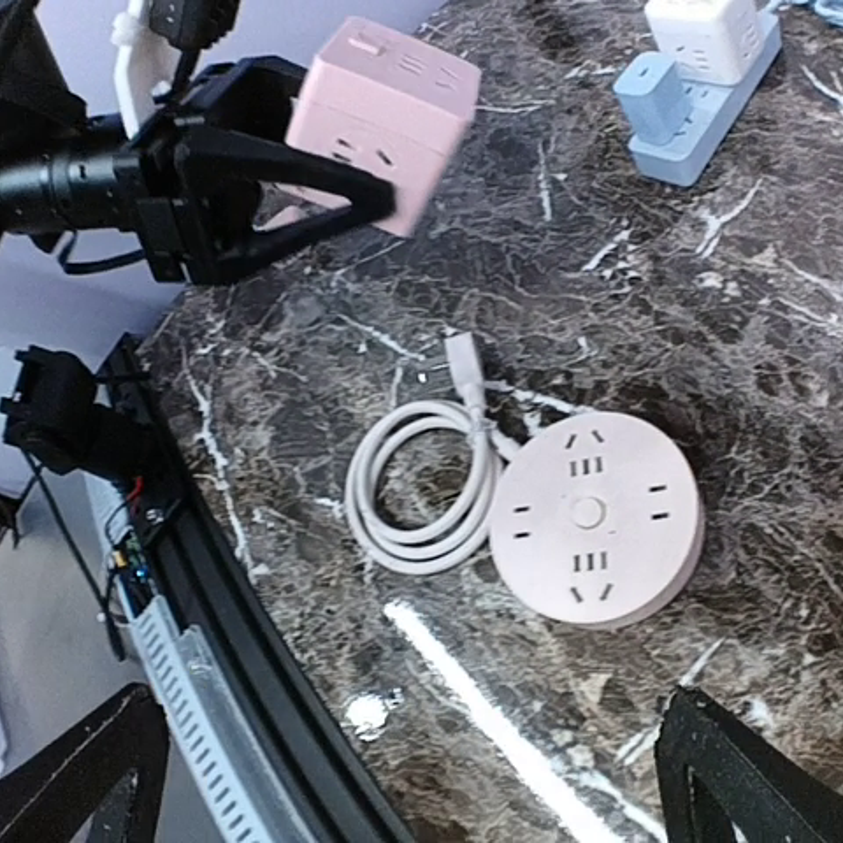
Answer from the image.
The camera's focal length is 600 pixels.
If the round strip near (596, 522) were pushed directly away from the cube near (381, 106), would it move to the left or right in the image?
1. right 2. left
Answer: 1
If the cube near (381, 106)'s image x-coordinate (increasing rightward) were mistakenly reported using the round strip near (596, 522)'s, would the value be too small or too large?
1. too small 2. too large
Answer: 2
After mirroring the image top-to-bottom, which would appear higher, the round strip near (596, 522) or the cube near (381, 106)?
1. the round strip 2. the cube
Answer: 1
